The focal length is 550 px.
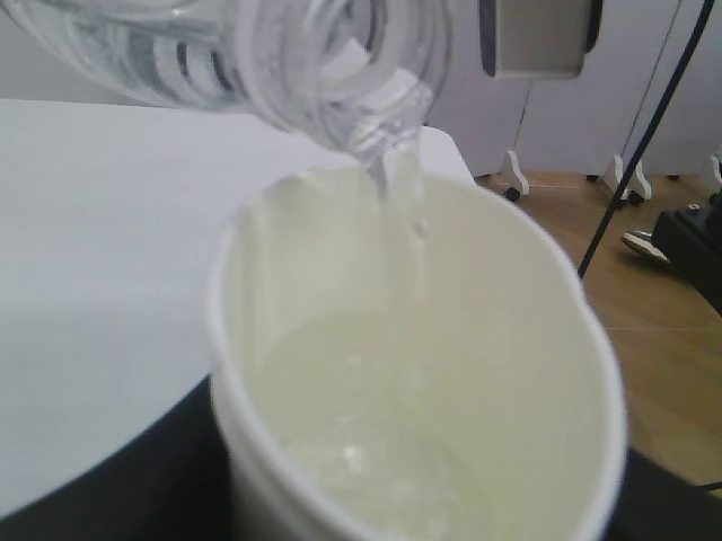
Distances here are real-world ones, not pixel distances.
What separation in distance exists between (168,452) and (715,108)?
2.715 m

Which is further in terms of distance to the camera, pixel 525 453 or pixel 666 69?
pixel 666 69

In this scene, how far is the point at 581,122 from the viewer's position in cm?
216.6

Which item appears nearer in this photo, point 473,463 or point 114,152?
point 473,463

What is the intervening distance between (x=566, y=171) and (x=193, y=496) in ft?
7.916

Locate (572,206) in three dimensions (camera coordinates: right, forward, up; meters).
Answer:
(0.810, 2.136, 0.174)

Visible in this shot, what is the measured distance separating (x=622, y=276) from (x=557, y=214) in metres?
0.393

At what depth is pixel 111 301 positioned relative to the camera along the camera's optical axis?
0.971 feet

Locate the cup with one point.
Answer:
(530, 338)

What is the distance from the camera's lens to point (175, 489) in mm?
72

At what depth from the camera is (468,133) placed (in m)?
2.104

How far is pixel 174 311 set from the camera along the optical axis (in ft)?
0.965

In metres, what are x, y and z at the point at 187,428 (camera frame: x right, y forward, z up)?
(-0.027, 0.088, -0.028)

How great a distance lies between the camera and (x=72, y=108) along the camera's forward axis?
20.03 inches

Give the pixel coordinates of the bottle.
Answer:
[327, 67]

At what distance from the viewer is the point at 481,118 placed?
207.3cm

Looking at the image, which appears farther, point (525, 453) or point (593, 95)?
point (593, 95)

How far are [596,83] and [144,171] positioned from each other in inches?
80.17

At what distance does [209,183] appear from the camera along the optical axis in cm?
41.8
